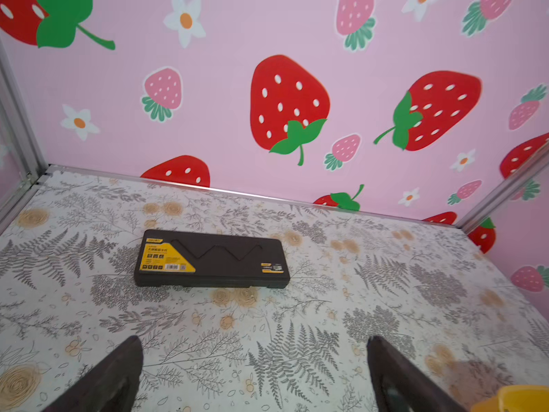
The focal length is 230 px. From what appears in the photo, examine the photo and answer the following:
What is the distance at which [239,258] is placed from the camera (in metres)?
0.392

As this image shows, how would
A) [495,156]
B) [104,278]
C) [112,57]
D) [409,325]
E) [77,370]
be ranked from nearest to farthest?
1. [77,370]
2. [104,278]
3. [112,57]
4. [409,325]
5. [495,156]

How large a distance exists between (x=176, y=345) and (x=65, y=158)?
1.437 feet

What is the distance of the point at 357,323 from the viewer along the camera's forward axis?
40.7 cm

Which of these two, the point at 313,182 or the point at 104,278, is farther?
the point at 313,182

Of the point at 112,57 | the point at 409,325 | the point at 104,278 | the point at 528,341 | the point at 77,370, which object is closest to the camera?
the point at 77,370

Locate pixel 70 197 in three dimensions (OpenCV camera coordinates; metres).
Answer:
(-0.378, -0.015, 0.396)

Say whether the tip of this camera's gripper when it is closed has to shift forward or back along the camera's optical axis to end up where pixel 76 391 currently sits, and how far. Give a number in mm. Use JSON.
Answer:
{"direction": "back", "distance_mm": 33}

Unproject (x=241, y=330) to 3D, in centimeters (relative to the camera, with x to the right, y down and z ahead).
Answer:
(-5.0, 17.4, 33.2)

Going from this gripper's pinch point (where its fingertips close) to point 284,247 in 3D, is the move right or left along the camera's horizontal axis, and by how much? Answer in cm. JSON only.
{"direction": "right", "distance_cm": 2.6}

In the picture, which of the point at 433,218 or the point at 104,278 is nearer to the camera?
the point at 104,278

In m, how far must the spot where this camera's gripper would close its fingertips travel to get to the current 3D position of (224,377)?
0.252

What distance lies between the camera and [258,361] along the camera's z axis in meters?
0.311

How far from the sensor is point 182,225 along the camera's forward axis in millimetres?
433

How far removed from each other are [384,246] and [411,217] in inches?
9.87

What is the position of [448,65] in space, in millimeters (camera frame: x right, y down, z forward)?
(341, -259, 496)

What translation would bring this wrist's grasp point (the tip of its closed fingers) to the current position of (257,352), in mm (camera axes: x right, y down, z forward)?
(-17, 141, 227)

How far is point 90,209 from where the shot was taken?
390 millimetres

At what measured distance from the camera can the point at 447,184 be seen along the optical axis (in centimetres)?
70.8

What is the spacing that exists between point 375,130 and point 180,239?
481 mm

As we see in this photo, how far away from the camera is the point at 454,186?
71.8 cm

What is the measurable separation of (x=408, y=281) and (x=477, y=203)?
1.514 ft

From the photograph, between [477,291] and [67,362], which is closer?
[67,362]

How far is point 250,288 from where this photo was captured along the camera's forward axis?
0.386 metres

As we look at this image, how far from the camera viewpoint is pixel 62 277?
300mm

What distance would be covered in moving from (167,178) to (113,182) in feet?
0.362

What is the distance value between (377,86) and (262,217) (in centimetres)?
34.8
